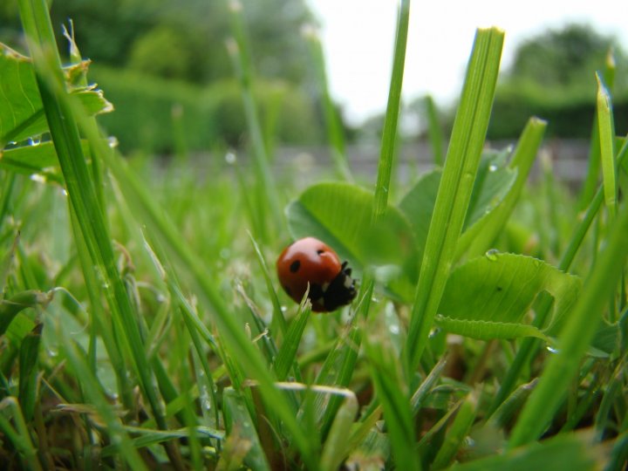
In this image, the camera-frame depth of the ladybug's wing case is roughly 7.0 cm.
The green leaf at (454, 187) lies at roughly 6.7 cm from the camera.
